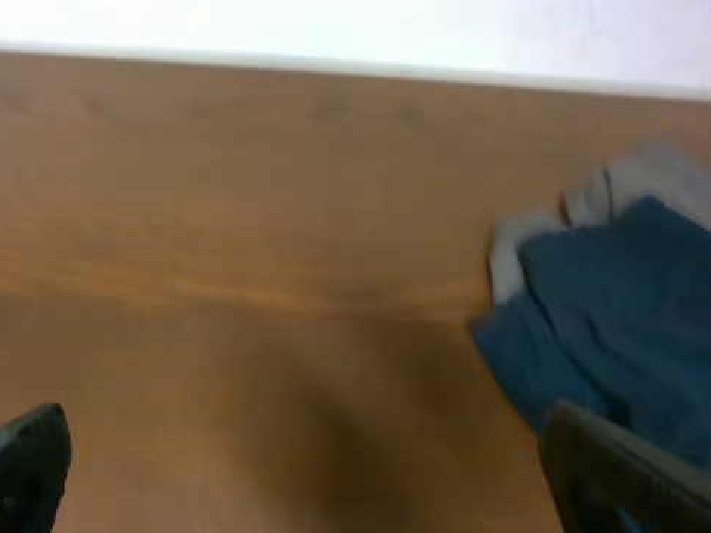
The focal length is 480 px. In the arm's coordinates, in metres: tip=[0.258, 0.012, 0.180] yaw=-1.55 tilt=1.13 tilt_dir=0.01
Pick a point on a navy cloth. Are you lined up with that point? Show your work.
Navy cloth: at (661, 341)
Spot straight below the gripper: below the picture
Error right in the picture ≈ 0.240 m
Error up in the picture ≈ 0.129 m
Picture right, in the arm's axes = (cos(yaw), sin(yaw)) = (cos(-1.55), sin(-1.55)) = (0.021, -1.000)
Picture up, in the arm's axes = (-sin(yaw), cos(yaw)) = (1.000, 0.021)
Move = error right · picture right + error up · picture up = 0.240 · (0.021, -1.000) + 0.129 · (1.000, 0.021) = (0.134, -0.237) m
New position = tip + move = (0.258, 0.012) + (0.134, -0.237) = (0.392, -0.225) m
Distance to move = √(0.134² + (-0.237)²) = 0.272 m
Lined up (within 0.02 m)? 0.272 ≥ 0.02, so no
